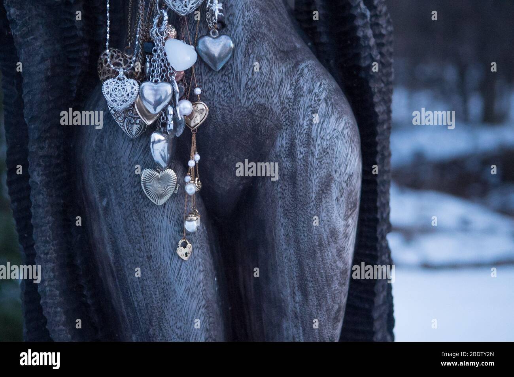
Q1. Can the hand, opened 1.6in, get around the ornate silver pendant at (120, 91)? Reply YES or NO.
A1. YES

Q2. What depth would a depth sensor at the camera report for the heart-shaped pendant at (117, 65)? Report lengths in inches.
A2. 23.4in

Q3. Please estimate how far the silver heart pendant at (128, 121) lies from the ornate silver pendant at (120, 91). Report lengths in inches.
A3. 0.9in

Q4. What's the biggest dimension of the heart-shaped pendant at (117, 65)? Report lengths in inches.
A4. 1.4in

